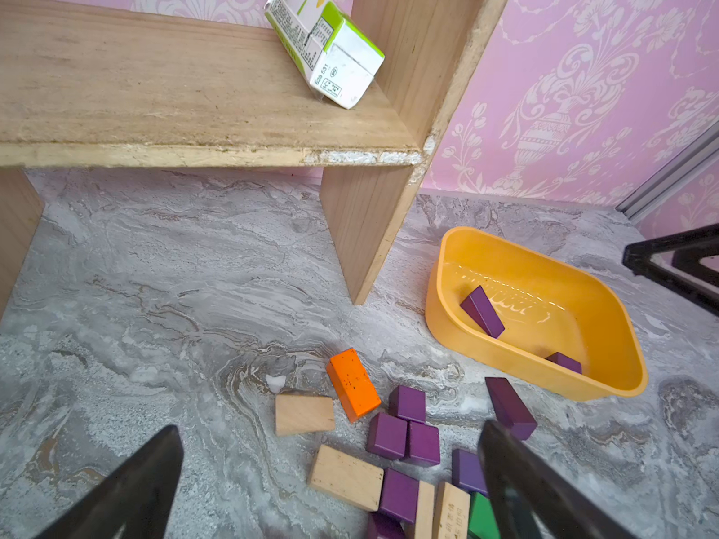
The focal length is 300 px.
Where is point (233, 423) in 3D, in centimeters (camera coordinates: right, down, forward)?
(-12.2, 13.8, 28.3)

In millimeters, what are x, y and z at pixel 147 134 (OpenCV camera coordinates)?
(-127, -75, 168)

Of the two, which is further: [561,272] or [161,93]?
[561,272]

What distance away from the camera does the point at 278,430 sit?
0.269 m

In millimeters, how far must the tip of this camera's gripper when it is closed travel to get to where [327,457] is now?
200

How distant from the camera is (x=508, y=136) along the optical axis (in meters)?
0.554

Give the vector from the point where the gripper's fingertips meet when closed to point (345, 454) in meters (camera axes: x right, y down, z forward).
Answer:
(-0.004, 0.104, 0.174)

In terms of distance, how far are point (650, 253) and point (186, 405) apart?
0.395 meters

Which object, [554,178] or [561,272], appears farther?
[554,178]

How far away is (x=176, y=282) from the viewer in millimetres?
347

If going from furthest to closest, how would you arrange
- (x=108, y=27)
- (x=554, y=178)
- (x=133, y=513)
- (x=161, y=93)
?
(x=554, y=178)
(x=108, y=27)
(x=161, y=93)
(x=133, y=513)

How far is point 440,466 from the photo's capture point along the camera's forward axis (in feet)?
1.036

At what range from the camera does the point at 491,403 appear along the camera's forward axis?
36.9 centimetres

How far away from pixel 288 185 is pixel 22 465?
1.390 ft

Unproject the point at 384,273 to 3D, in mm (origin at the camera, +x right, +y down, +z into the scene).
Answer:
(34, 5, 440)

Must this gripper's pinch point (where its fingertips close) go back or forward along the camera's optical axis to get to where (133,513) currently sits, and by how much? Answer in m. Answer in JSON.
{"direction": "back", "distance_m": 0.027}

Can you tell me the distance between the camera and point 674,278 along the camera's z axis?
0.726 feet

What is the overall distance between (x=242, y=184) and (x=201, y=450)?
35.5cm

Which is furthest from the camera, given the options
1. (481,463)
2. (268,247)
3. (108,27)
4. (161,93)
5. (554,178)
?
(554,178)

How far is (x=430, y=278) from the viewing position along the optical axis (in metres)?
0.419

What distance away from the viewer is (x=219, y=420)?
0.922ft

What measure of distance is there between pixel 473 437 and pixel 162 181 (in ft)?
1.715

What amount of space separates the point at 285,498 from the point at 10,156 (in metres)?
0.298

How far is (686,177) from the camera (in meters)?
0.658

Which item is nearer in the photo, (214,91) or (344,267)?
(214,91)

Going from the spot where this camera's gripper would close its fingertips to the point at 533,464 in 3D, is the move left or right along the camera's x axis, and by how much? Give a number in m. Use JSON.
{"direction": "right", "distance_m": 0.051}

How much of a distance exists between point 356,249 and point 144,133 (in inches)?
9.56
